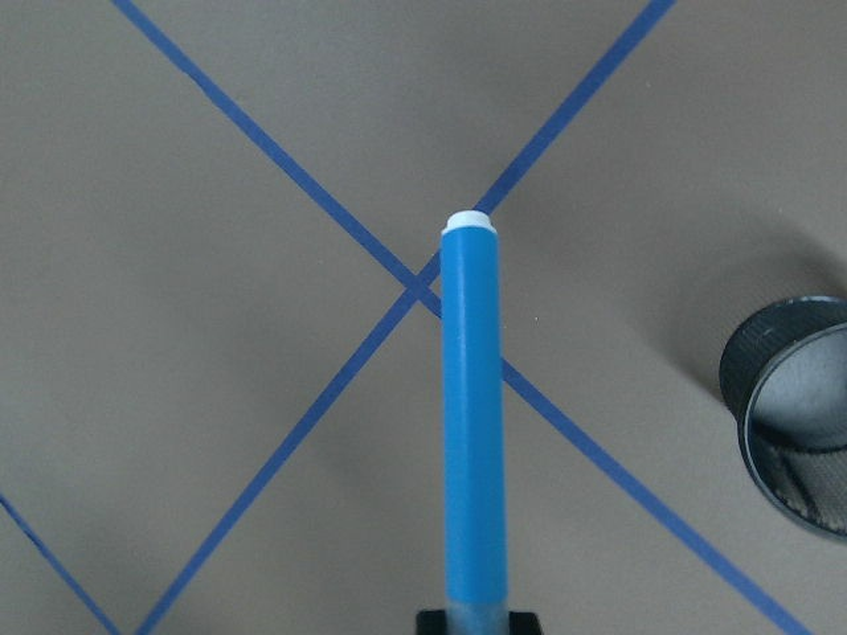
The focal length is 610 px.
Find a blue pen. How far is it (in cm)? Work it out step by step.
Location: (474, 483)
Endpoints: (445, 423), (501, 422)
Size in pixels = sqrt((501 - 445)^2 + (423 - 422)^2) = 56 px
Real size: about 1.4 cm
Depth = focal length * real size / size in pixels = 610 * 1.4 / 56 = 15.2 cm
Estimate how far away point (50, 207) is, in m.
0.471
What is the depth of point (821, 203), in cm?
30.2
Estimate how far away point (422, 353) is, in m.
0.383
